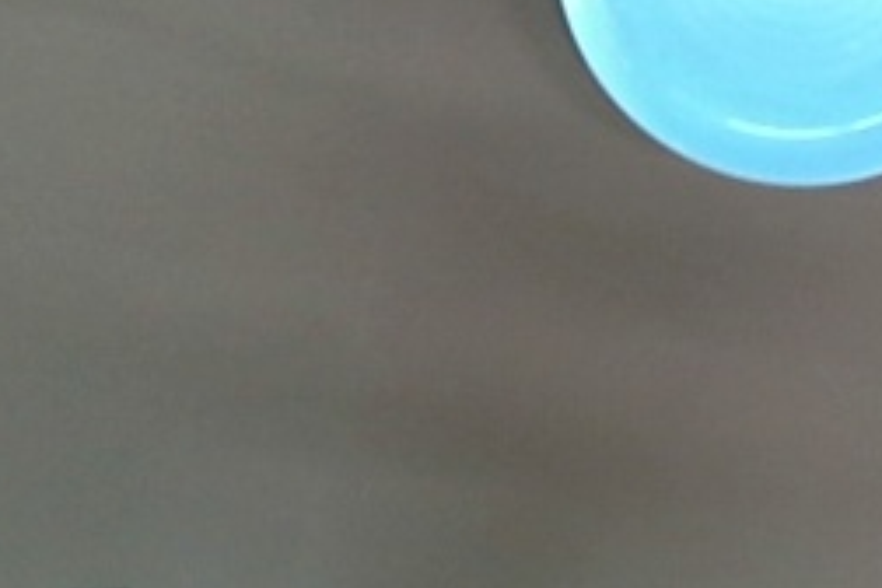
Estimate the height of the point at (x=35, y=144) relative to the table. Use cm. 0.0
